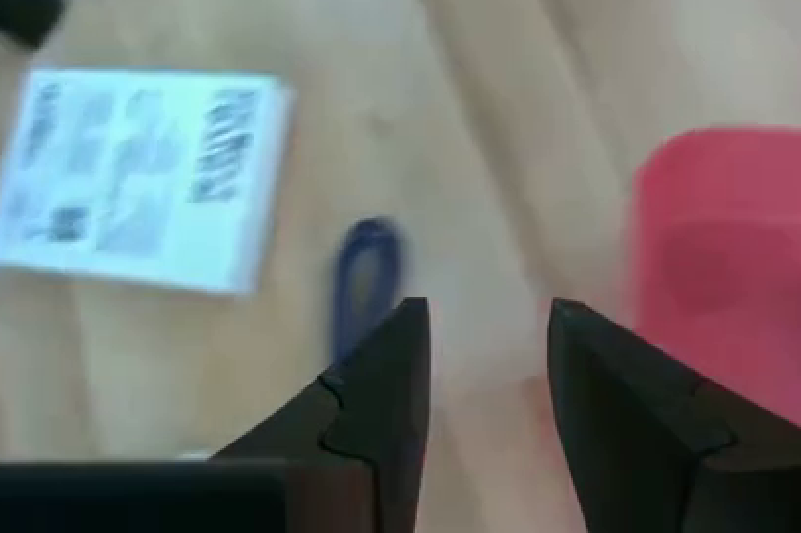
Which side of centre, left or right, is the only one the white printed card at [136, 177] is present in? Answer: Left
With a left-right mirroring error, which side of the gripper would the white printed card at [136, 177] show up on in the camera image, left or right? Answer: Right
